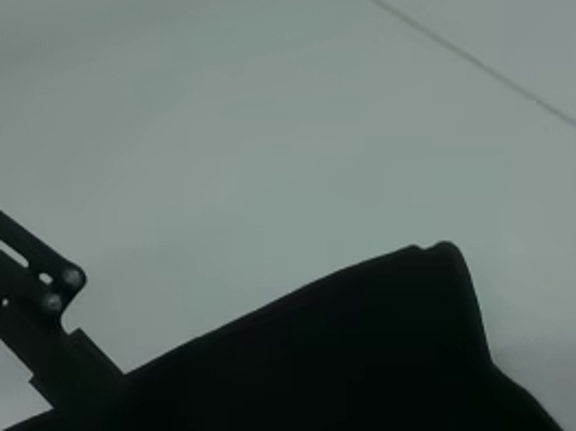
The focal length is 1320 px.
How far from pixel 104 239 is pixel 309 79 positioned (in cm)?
13.1

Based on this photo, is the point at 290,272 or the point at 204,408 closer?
the point at 204,408

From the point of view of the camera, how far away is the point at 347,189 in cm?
50.9

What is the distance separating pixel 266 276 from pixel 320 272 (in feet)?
0.064

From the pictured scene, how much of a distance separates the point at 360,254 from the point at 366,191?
0.040 metres

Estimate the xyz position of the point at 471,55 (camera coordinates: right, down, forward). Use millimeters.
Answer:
(79, -69, 578)

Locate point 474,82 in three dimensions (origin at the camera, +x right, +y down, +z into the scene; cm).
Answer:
(7.8, -5.6, 56.1)

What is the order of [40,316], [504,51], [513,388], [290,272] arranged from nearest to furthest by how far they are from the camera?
[40,316]
[513,388]
[290,272]
[504,51]

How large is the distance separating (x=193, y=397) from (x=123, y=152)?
0.547 feet

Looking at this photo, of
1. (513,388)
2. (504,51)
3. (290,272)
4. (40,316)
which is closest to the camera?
(40,316)

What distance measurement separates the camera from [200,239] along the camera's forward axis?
493mm

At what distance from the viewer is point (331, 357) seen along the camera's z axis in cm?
41.8

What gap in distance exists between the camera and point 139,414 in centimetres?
40.5

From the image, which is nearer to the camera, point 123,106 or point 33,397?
point 33,397

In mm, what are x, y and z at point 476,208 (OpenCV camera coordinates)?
(69, -2, 490)

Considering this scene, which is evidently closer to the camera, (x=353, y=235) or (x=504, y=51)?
(x=353, y=235)

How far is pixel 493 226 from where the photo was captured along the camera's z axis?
480 millimetres

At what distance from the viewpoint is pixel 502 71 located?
565mm

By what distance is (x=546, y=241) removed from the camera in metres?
0.470

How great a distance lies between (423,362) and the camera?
41.4 centimetres

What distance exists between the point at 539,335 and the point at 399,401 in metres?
0.058

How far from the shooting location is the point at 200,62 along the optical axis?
602 mm

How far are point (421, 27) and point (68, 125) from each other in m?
0.165
